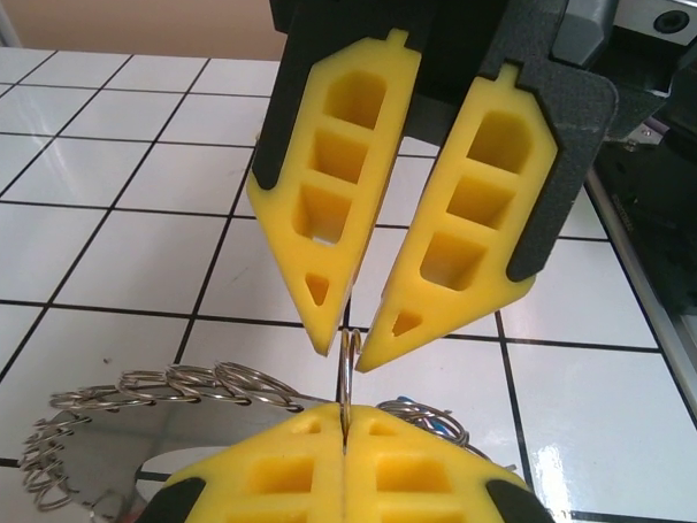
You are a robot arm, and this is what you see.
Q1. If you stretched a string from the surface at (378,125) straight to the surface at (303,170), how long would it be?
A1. 17mm

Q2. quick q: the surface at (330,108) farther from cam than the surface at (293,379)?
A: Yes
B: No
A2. B

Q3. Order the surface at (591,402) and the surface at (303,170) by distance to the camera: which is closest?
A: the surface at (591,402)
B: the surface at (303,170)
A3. B

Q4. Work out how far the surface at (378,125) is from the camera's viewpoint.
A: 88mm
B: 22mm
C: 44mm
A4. A

